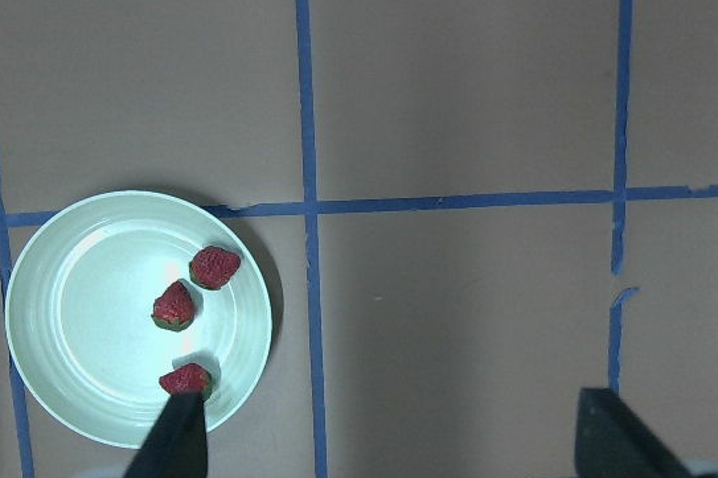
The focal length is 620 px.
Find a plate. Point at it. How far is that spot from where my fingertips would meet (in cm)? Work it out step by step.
Where the fingertips would meet: pixel (389, 406), depth ≈ 15.9 cm
Plate: pixel (70, 340), depth ≈ 47.6 cm
Forward = object depth − fingertip depth = 47.6 − 15.9 = 31.7 cm
Right of the fingertips ≈ -22.3 cm
Down from the fingertips ≈ 2.6 cm
Total distance = √(forward² + right² + down²) = √(31.7² + (-22.3)² + 2.6²) = 38.8 cm
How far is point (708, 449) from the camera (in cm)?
51.0
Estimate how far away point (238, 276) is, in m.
0.47
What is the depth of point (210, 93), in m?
0.46
